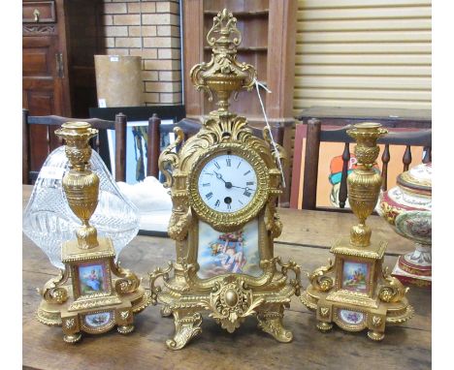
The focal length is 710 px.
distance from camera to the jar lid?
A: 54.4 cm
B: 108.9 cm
B
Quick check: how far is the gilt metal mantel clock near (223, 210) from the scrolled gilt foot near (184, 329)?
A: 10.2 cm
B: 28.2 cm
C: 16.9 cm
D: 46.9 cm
C
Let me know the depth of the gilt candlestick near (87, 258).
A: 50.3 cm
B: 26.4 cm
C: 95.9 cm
C
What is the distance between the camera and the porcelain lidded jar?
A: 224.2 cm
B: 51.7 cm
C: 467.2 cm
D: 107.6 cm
D
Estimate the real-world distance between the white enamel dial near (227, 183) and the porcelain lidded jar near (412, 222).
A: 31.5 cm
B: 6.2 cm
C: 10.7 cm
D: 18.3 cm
A
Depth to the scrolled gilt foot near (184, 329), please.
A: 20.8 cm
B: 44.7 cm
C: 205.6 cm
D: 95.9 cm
D
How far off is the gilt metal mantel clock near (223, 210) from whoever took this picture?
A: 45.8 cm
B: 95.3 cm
B
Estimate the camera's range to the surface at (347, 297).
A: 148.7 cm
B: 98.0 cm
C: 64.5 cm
B
